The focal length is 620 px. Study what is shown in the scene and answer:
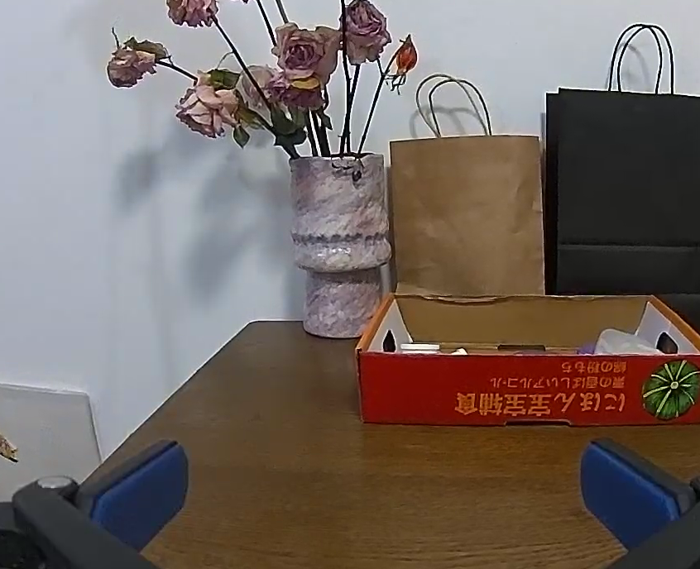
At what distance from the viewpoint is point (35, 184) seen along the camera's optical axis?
980 mm

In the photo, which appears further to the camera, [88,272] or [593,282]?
[88,272]

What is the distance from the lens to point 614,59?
78.4 cm

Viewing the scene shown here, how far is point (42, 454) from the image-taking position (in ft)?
3.582

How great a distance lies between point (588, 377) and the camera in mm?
507

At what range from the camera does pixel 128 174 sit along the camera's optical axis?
0.946m

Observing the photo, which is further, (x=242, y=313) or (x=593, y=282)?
(x=242, y=313)

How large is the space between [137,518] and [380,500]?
343mm

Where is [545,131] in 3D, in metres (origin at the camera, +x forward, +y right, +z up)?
(0.824, 0.275, 0.217)

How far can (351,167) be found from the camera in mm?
760

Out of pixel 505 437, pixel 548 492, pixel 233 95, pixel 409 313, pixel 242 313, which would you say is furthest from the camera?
pixel 242 313

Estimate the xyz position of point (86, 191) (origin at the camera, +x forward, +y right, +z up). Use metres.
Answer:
(0.965, -0.444, 0.156)

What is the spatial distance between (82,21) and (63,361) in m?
0.601

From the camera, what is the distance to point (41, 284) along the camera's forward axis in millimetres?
1020

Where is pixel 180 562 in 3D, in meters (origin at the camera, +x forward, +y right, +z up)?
(0.361, -0.111, -0.179)

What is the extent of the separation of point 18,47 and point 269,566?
0.987m

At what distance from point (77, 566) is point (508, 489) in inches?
16.24

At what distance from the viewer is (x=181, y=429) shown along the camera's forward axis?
1.832 feet

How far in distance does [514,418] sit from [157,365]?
0.677 m

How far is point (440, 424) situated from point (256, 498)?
189mm

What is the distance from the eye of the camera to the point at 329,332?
82.4 cm

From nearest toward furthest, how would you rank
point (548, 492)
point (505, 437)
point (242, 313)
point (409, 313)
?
point (548, 492) → point (505, 437) → point (409, 313) → point (242, 313)

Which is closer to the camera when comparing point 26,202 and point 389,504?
point 389,504
